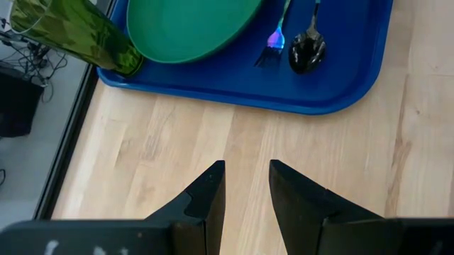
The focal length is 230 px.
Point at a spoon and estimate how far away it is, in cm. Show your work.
Location: (306, 49)
Edges: (301, 32), (325, 46)
Size in the image = √((325 − 301)² + (46 − 32)²) = 28 px
True size ≈ 3.2 cm
Depth = focal length × true size / size in the image = 230 × 3.2 / 28 = 26.3 cm
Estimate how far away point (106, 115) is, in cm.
41.2
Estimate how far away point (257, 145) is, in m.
0.29
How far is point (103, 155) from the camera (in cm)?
39.2
